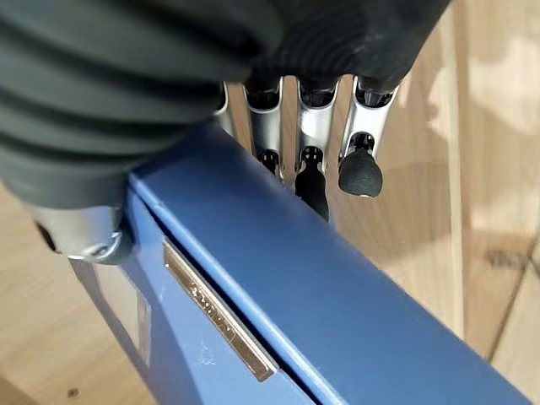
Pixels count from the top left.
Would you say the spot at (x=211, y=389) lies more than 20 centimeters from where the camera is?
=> Nope
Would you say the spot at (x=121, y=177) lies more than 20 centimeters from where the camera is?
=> Nope
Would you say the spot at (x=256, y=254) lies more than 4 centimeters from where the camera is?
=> Yep
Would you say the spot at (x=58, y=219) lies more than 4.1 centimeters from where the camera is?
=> Yep
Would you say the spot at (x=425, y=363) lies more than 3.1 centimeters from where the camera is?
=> Yep
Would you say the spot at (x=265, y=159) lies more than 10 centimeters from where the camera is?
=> Yep
